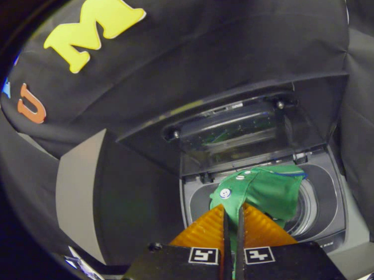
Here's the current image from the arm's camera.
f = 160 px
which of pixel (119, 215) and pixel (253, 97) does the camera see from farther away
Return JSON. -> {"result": "pixel (119, 215)"}
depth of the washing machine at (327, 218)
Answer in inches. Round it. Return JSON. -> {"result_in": 8}
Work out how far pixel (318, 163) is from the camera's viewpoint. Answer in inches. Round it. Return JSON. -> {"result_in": 10}
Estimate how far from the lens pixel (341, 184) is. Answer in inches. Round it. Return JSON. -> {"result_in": 8}
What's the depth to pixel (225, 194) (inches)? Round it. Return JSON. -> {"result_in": 5}
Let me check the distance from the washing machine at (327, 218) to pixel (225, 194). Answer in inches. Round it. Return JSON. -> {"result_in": 11}
